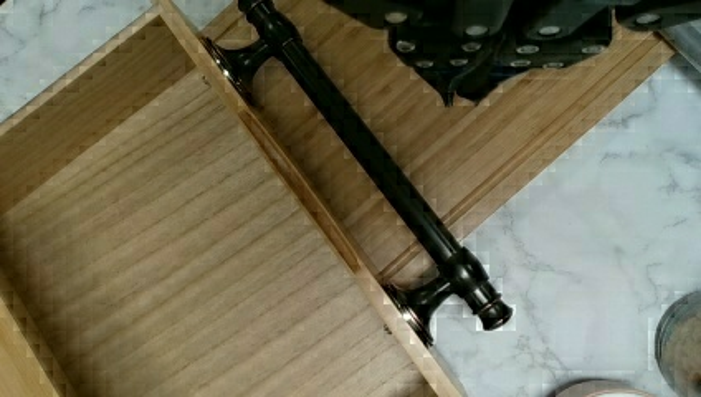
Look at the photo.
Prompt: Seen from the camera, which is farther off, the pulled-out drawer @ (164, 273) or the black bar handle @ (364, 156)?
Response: The pulled-out drawer

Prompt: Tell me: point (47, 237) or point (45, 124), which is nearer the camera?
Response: Point (45, 124)

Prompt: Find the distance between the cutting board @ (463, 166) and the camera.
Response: 17.0 inches

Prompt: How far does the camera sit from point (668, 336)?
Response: 15.8 inches

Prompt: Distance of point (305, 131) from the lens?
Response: 17.5 inches

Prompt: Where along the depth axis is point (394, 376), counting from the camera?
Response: 16.6 inches

